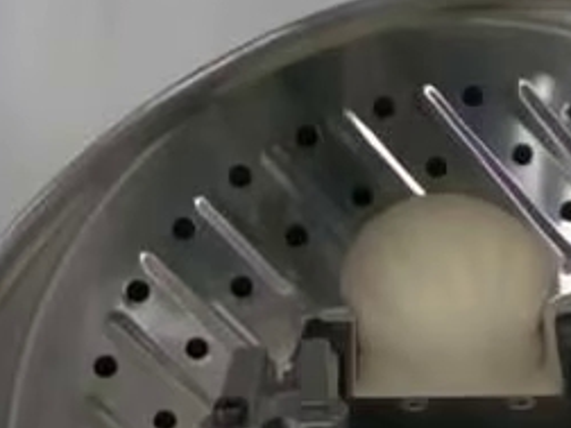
Input: depth of the spot at pixel (109, 232)
Output: Close to 22.8 cm.
Input: Need depth of the spot at pixel (60, 127) from the camera.
Output: It's about 36.9 cm away.
Input: the depth at the spot at pixel (28, 352)?
Output: That's 22.7 cm.
Input: Let me know the depth of the spot at pixel (415, 180).
Output: Around 23.0 cm.
Input: Less than 30 cm from the camera: is that where the spot at pixel (297, 127) is? (Y/N)
Output: Y.
Input: Range to the spot at pixel (60, 14)?
Output: Close to 36.0 cm.
Input: What's the distance to the spot at pixel (454, 46) from the camera position?
Output: Approximately 22.1 cm.
Input: how far between the spot at pixel (60, 127) and the spot at pixel (28, 352)
Output: ~16.6 cm
